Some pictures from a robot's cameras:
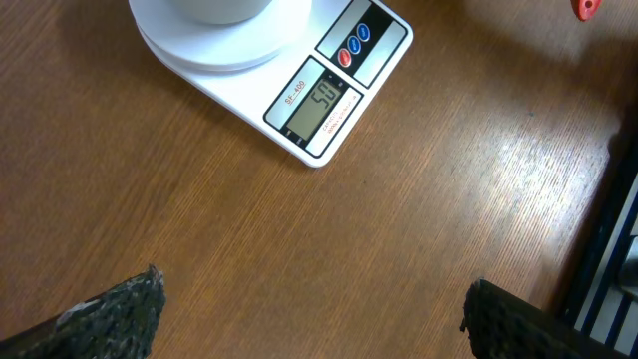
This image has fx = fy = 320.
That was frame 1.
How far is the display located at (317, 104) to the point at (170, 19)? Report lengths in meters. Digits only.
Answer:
0.128
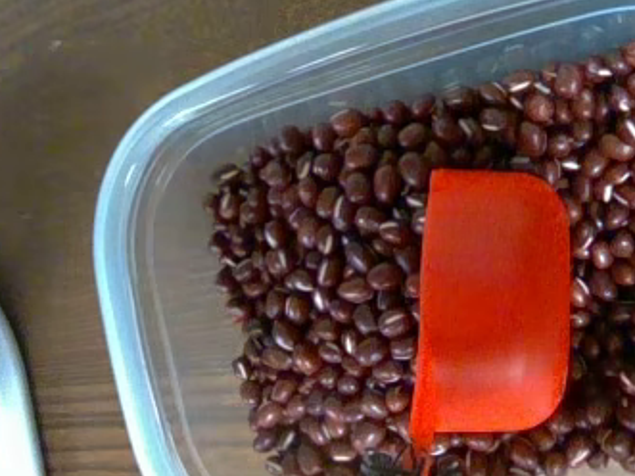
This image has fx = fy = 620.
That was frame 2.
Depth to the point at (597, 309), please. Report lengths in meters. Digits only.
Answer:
0.127
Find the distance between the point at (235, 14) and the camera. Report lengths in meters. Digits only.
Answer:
0.229
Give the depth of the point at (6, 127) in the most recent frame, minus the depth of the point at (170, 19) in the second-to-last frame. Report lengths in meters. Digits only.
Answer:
0.047
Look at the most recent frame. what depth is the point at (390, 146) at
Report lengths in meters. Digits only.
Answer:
0.148
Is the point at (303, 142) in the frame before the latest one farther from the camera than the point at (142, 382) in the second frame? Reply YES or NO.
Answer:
YES.
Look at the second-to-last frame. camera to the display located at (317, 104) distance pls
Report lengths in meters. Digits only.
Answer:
0.263
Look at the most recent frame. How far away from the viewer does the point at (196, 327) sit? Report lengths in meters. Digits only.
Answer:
0.166
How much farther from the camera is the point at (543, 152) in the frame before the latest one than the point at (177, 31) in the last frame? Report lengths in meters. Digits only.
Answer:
0.047
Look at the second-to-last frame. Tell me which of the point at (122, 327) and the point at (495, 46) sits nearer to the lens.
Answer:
point at (122, 327)
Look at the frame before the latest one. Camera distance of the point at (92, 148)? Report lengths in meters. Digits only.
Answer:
0.265
